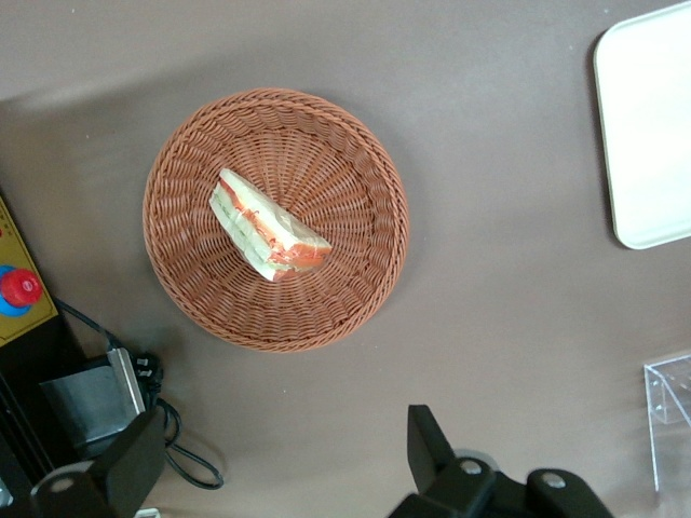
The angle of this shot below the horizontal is 76 deg.
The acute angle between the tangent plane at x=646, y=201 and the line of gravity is 90 deg.
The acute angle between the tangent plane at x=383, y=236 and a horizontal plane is 59 deg.
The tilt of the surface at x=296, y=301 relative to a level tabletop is 9 deg.
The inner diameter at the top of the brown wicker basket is 0.275 m.
